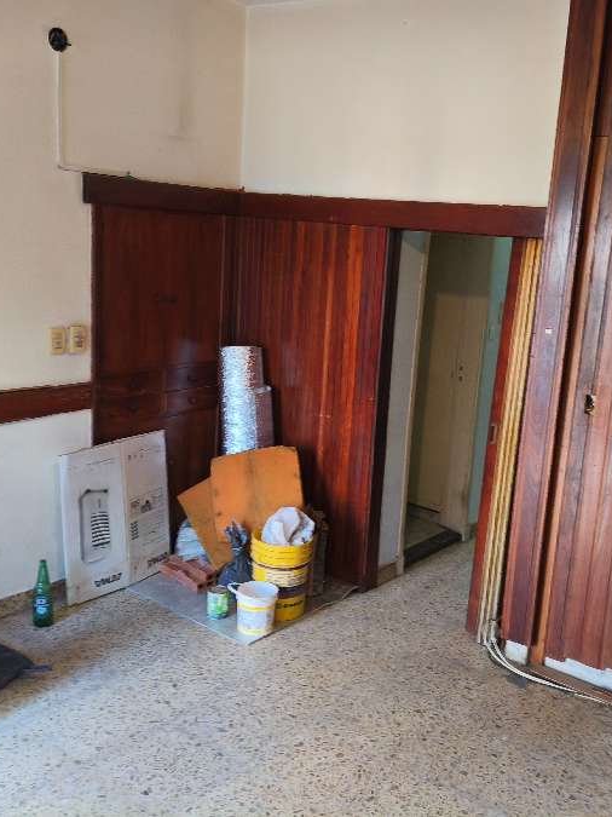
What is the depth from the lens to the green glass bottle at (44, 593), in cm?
366.4
